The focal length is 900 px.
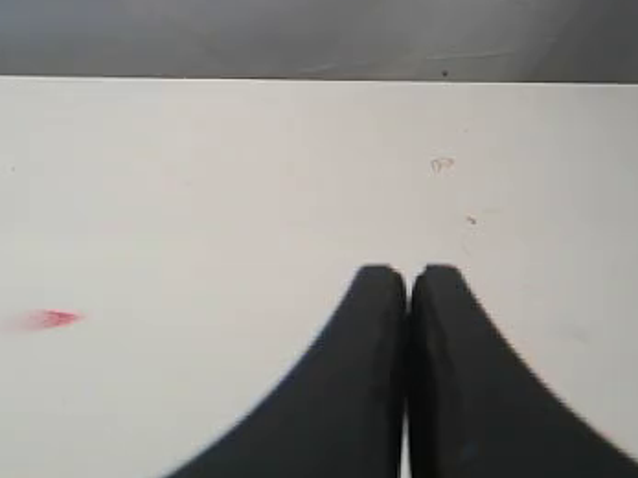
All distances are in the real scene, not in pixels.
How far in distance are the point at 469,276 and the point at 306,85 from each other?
10.62 inches

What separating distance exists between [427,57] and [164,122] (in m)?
0.439

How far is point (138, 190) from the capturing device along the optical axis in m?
0.570

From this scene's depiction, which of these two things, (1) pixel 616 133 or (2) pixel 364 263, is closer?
(2) pixel 364 263

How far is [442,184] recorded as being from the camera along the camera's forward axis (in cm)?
56.6

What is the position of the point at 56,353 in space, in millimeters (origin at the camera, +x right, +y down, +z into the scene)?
(-121, 52, 446)

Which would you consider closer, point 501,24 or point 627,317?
point 627,317

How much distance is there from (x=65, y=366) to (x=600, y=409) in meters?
0.242

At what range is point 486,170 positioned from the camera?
1.903 feet

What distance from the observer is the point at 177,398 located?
41.9 centimetres

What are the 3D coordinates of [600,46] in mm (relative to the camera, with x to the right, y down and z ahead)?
(316, -214, 982)

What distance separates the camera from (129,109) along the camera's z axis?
66.4 cm

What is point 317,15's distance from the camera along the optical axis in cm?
97.7

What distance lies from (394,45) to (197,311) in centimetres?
59.9

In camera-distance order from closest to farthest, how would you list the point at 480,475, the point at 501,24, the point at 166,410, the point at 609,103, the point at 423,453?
the point at 480,475 → the point at 423,453 → the point at 166,410 → the point at 609,103 → the point at 501,24

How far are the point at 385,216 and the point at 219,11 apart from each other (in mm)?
520

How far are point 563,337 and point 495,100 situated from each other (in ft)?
0.899

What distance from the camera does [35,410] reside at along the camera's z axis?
16.37 inches

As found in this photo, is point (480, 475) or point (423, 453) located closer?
point (480, 475)

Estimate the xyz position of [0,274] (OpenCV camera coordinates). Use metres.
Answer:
(-0.165, 0.017, 0.498)

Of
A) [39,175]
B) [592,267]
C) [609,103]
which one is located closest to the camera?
[592,267]

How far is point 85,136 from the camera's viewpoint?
629 mm

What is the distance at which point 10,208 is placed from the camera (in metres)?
0.554
